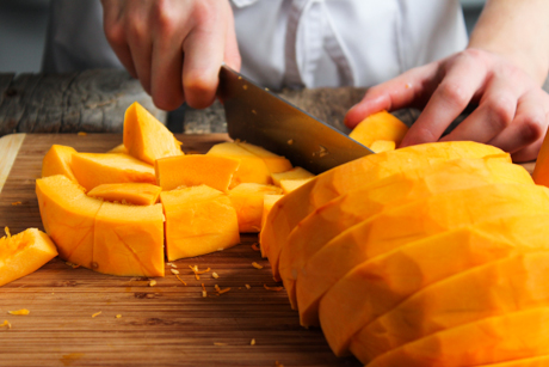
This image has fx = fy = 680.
Prompt: Estimate, in the real 3D scene, the distance from the large pumpkin chunk near [110, 169] to the orange vegetable piece near [196, 171]. Report lengths in centimeters. Just the number.
Response: 6.3

Prompt: Does the cut pumpkin piece near [381, 201] appear closer to the camera than the orange vegetable piece near [196, 171] in this picture? Yes or no?
Response: Yes

Prompt: Which of the point at [518, 301] or the knife near [282, 126] is the shorter distance from the camera?
Response: point at [518, 301]

